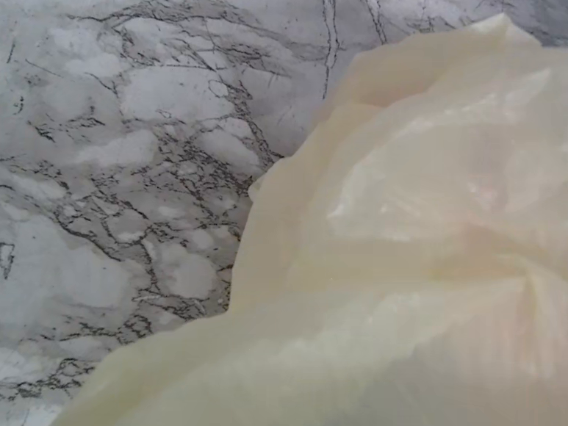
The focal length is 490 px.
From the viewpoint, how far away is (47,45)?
26.6 cm

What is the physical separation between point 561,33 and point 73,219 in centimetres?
33.0

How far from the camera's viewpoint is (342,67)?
0.957ft

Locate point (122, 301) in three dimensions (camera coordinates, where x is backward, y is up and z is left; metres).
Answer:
(-0.234, -0.038, 0.073)

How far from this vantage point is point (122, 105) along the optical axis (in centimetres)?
26.3

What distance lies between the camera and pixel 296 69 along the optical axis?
286mm

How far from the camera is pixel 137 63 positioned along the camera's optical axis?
0.271m

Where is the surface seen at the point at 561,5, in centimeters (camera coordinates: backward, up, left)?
(-33.9, 14.0, -20.1)

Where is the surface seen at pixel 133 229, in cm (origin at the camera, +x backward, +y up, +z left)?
(-24.5, -0.7, 7.1)

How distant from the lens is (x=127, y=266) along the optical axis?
23.9cm

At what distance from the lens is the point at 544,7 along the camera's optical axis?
335 mm

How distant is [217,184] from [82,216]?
0.065m

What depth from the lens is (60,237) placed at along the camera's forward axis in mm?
238

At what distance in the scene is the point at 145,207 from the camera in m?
0.249
